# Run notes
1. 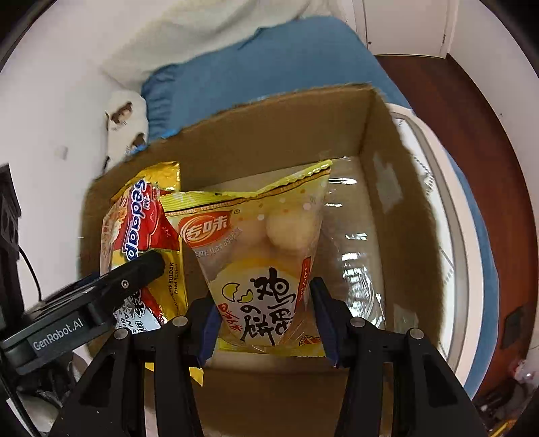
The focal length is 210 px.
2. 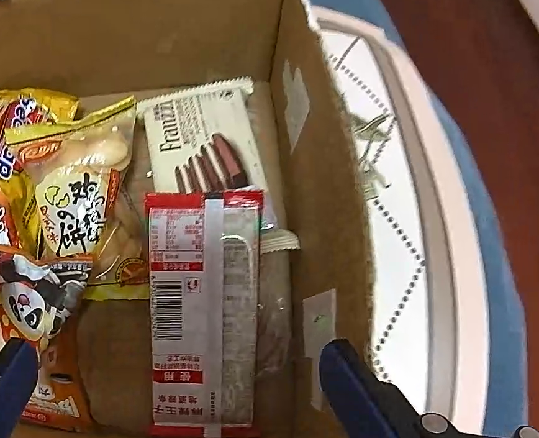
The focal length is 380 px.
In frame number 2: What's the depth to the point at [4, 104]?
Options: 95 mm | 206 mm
206 mm

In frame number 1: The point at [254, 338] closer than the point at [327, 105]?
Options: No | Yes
Yes

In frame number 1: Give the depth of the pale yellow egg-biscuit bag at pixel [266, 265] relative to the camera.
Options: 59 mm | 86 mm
86 mm

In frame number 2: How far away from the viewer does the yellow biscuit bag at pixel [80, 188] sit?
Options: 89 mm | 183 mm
183 mm

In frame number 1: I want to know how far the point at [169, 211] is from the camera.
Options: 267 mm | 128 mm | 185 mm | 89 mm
89 mm

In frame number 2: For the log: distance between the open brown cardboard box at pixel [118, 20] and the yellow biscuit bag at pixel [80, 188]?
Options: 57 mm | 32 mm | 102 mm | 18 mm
102 mm

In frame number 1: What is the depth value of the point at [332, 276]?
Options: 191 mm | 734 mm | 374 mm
191 mm

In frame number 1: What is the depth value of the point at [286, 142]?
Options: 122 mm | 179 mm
179 mm

